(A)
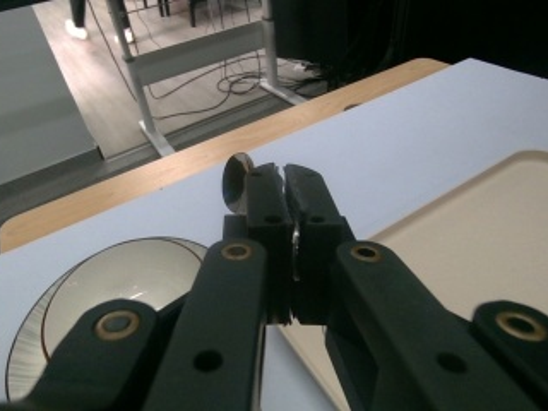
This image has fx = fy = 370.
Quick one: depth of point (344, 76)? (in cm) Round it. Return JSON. {"value_cm": 206}
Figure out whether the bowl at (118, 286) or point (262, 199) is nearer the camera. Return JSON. {"value": "point (262, 199)"}
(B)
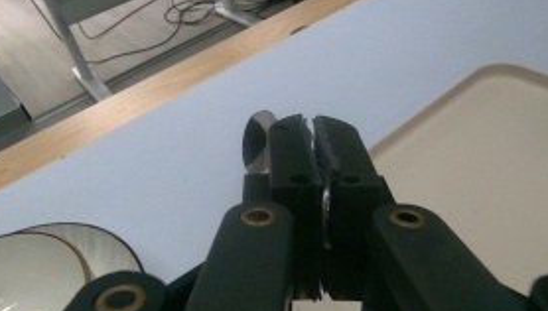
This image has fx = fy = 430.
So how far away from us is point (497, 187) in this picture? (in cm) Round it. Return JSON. {"value_cm": 32}
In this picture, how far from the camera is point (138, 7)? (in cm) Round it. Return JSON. {"value_cm": 244}
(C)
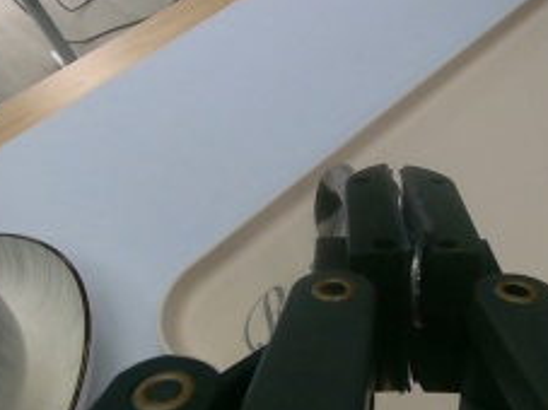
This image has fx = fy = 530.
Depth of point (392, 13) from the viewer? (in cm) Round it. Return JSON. {"value_cm": 40}
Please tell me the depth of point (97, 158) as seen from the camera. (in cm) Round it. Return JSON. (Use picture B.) {"value_cm": 42}
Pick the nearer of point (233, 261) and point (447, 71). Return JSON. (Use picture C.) {"value": "point (233, 261)"}
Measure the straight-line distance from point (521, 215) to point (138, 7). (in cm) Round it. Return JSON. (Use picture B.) {"value_cm": 250}
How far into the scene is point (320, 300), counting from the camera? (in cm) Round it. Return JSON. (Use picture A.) {"value_cm": 9}
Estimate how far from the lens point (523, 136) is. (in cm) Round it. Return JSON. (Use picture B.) {"value_cm": 36}
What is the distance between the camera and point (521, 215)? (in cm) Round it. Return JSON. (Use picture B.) {"value_cm": 30}
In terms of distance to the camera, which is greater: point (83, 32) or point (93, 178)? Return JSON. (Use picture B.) {"value": "point (83, 32)"}
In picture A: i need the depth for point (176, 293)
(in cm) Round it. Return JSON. {"value_cm": 29}
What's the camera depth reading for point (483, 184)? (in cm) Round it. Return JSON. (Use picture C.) {"value_cm": 26}
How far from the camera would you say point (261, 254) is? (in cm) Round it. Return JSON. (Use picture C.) {"value_cm": 28}
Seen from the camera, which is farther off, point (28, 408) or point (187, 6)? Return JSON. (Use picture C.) {"value": "point (187, 6)"}
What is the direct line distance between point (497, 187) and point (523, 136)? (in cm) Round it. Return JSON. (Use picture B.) {"value_cm": 7}
